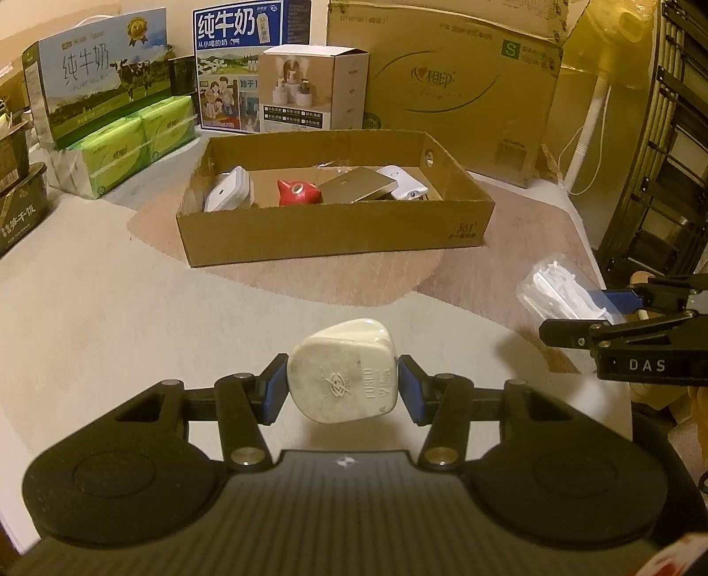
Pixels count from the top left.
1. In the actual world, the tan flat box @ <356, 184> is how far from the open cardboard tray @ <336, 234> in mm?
104 mm.
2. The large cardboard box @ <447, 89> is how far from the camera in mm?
459 mm.
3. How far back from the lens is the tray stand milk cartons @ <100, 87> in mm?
368 mm.
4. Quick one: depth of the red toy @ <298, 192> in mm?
313 mm.
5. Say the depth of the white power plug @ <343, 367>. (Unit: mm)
132 mm.
